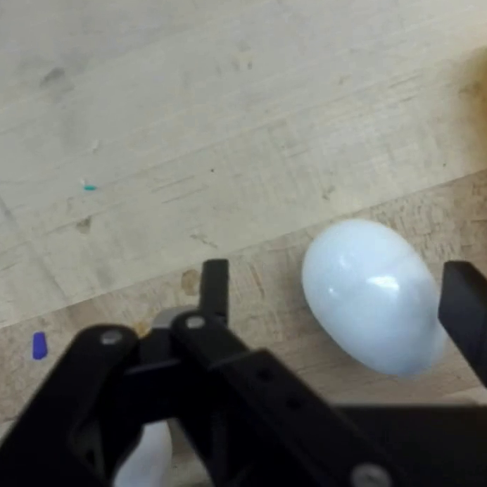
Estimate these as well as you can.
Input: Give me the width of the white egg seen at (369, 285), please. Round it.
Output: Approx. 4 centimetres.
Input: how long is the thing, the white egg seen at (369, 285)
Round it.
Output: Approx. 6 centimetres.
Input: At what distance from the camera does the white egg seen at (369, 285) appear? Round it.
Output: Approx. 18 centimetres.
